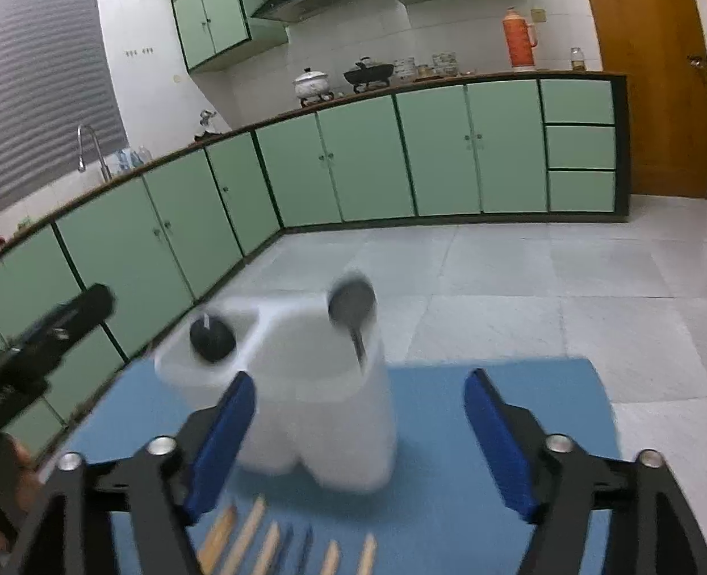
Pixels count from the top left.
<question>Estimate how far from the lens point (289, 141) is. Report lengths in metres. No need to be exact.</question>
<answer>1.96 metres from the camera.</answer>
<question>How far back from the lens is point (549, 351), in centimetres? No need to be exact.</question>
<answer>That's 91 centimetres.</answer>
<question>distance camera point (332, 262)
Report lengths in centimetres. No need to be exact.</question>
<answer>Around 180 centimetres.</answer>
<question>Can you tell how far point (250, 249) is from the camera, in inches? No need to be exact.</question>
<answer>The camera is 81 inches from point (250, 249).</answer>
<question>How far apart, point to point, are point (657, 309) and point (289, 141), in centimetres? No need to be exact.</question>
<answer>The distance is about 205 centimetres.</answer>
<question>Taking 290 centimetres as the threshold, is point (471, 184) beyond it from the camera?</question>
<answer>no</answer>
